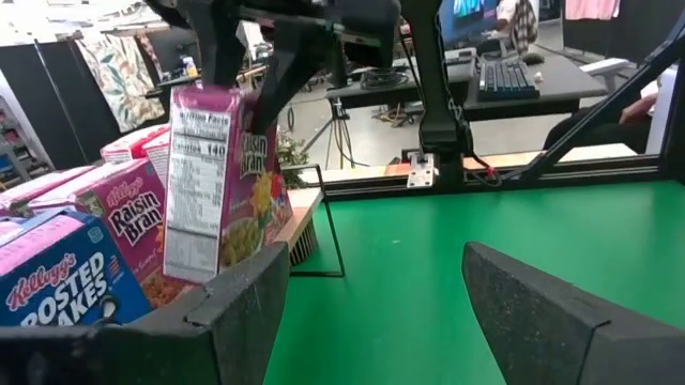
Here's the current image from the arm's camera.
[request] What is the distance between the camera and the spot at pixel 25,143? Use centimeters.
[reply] 420.4 centimeters.
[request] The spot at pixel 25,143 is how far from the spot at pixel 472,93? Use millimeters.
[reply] 5363 millimeters.
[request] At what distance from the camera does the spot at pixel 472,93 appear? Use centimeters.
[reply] 101.6 centimeters.
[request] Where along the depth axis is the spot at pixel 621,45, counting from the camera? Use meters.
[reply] 3.942 meters.
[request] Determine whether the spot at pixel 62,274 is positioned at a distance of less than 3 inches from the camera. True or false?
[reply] False.
